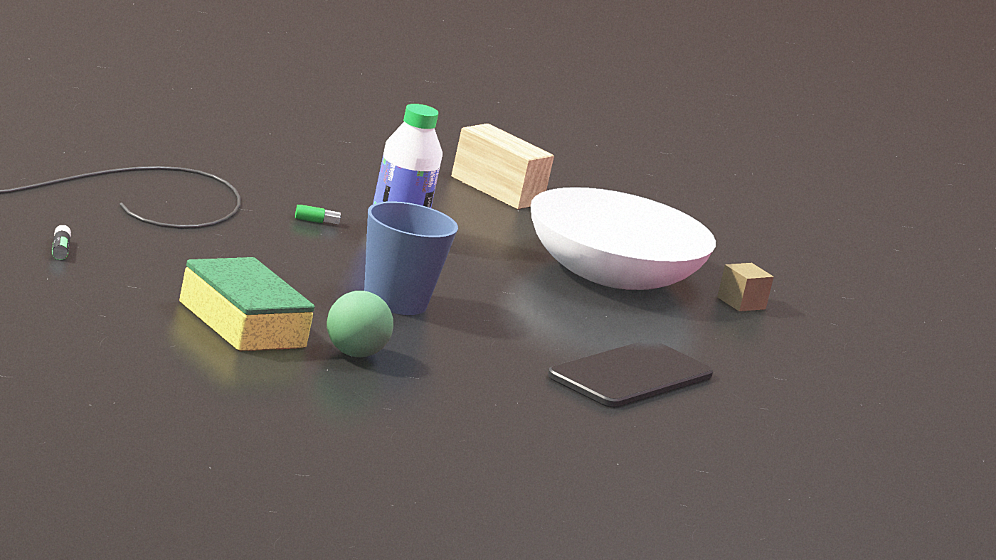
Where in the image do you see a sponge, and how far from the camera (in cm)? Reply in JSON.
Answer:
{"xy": [247, 303], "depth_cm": 332.5}

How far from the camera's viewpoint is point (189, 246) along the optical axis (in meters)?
3.535

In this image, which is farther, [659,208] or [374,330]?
[659,208]

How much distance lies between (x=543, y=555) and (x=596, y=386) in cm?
35.8

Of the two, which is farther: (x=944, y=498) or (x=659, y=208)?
(x=659, y=208)

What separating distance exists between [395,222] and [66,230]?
29.3cm

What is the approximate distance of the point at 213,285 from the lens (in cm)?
335.6

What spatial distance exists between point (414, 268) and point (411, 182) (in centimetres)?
18.5

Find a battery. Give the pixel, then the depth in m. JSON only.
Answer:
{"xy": [61, 242], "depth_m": 3.440}

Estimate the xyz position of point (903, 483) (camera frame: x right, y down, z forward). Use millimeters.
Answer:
(346, 174, 3363)

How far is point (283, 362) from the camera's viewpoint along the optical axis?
3.327m

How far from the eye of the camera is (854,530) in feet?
10.647

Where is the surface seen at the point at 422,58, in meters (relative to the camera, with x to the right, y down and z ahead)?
(-0.080, -0.236, 4.201)

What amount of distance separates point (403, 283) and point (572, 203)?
32.4cm

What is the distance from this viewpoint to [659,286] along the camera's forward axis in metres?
3.652

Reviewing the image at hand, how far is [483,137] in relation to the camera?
3828mm

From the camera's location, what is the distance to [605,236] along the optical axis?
147.72 inches

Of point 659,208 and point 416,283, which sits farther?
point 659,208

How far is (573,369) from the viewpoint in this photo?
3.429 meters
